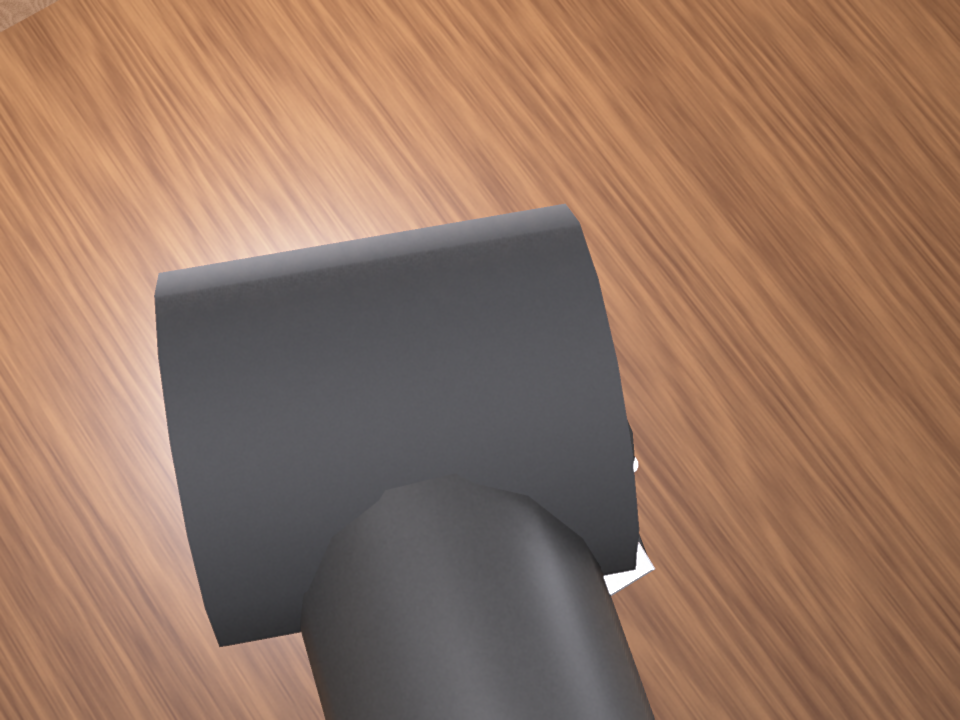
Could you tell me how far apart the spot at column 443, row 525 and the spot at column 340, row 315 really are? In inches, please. 1.4
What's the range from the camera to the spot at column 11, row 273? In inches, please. 35.1
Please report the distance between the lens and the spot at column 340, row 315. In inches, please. 10.7
